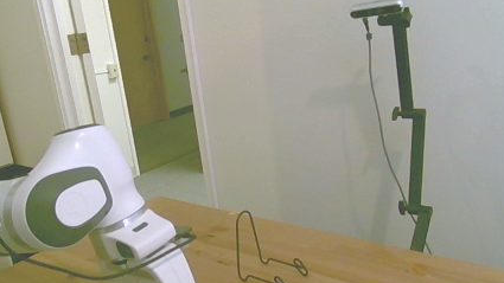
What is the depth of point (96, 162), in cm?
59.0
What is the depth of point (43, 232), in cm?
51.7
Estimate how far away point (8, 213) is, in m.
0.534
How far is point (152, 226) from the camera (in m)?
0.607
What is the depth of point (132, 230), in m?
0.606
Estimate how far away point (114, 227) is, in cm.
60.6
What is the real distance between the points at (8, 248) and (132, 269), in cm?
16.2
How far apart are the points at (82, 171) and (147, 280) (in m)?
0.171
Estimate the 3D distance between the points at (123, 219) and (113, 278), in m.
0.145
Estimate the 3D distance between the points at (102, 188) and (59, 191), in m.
0.057
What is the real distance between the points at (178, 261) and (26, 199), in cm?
19.7
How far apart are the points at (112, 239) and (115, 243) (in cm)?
0.7
